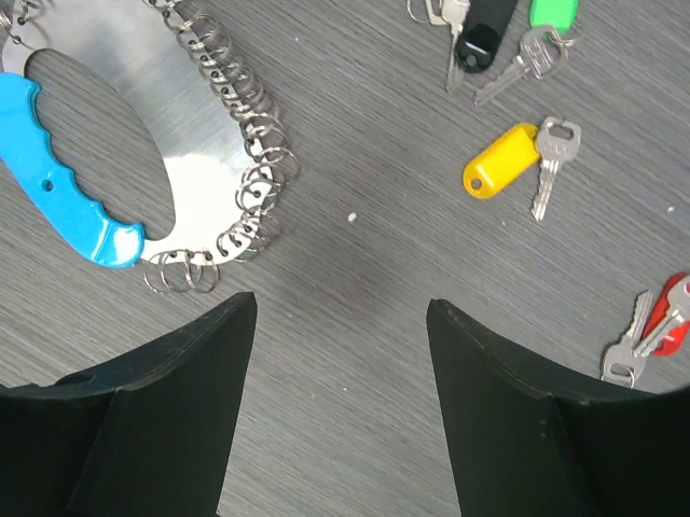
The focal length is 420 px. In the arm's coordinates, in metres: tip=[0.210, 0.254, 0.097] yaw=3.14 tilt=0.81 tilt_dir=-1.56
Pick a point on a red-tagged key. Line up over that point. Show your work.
Red-tagged key: at (672, 344)
Spot straight below the gripper: (344, 281)
Gap right in the picture: about 0.182 m
Gap up in the picture: about -0.035 m
Picture right, in the arm's axes = (cos(yaw), sin(yaw)) = (cos(3.14), sin(3.14)) = (-1.000, 0.002)
Picture up, in the arm's axes = (-sin(yaw), cos(yaw)) = (-0.002, -1.000)
Move = gap right * picture right + gap up * picture up = 0.182 * (-1.000, 0.002) + (-0.035) * (-0.002, -1.000) = (-0.182, 0.035) m
New position = tip + move = (0.210, 0.254) + (-0.182, 0.035) = (0.028, 0.289) m
Length of the move = sqrt((-0.182)^2 + 0.035^2) = 0.185 m
Already lined up (within 0.02 m)? 0.185 >= 0.02, so no
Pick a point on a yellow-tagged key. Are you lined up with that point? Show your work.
Yellow-tagged key: at (511, 155)
Spot straight below the gripper: (344, 281)
Gap right in the picture: about 0.086 m
Gap up in the picture: about 0.067 m
Picture right, in the arm's axes = (cos(yaw), sin(yaw)) = (cos(3.14), sin(3.14)) = (-1.000, 0.002)
Picture up, in the arm's axes = (-sin(yaw), cos(yaw)) = (-0.002, -1.000)
Move = gap right * picture right + gap up * picture up = 0.086 * (-1.000, 0.002) + 0.067 * (-0.002, -1.000) = (-0.086, -0.067) m
New position = tip + move = (0.210, 0.254) + (-0.086, -0.067) = (0.124, 0.187) m
Length of the move = sqrt((-0.086)^2 + (-0.067)^2) = 0.109 m
Lined up (within 0.02 m)? 0.109 >= 0.02, so no
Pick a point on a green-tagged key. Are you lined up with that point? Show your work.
Green-tagged key: at (562, 15)
Spot straight below the gripper: (344, 281)
Gap right in the picture: about 0.108 m
Gap up in the picture: about 0.135 m
Picture right, in the arm's axes = (cos(yaw), sin(yaw)) = (cos(3.14), sin(3.14)) = (-1.000, 0.002)
Picture up, in the arm's axes = (-sin(yaw), cos(yaw)) = (-0.002, -1.000)
Move = gap right * picture right + gap up * picture up = 0.108 * (-1.000, 0.002) + 0.135 * (-0.002, -1.000) = (-0.108, -0.135) m
New position = tip + move = (0.210, 0.254) + (-0.108, -0.135) = (0.102, 0.119) m
Length of the move = sqrt((-0.108)^2 + (-0.135)^2) = 0.173 m
Lined up (within 0.02 m)? 0.173 >= 0.02, so no
